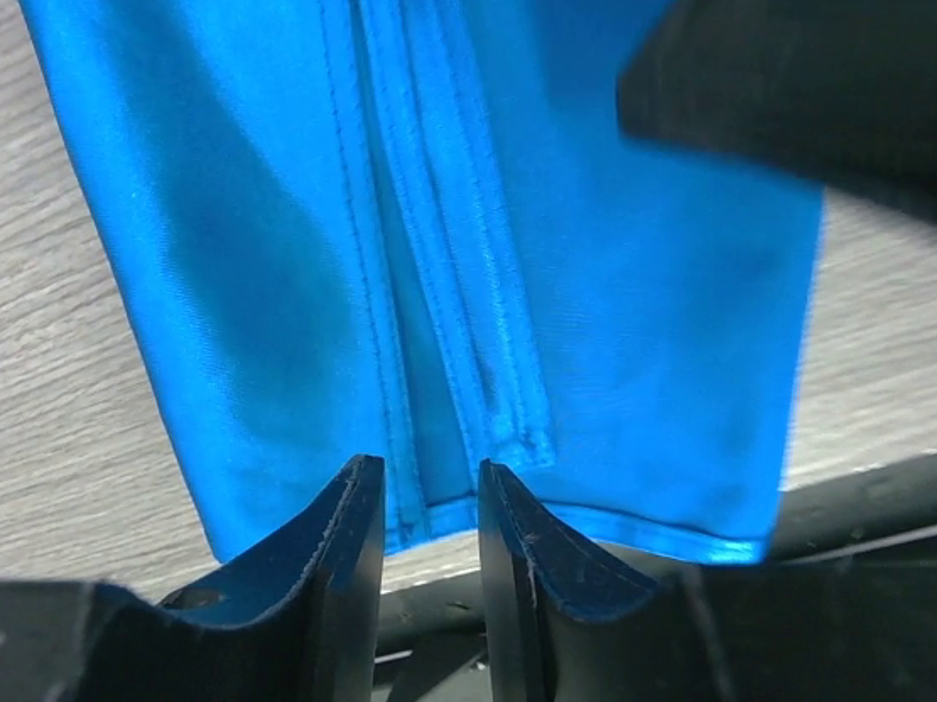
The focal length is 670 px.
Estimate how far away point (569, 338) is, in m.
0.17
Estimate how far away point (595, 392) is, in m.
0.17
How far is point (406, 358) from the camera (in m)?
0.17
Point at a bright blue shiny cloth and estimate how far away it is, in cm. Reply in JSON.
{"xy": [392, 238], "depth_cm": 15.6}
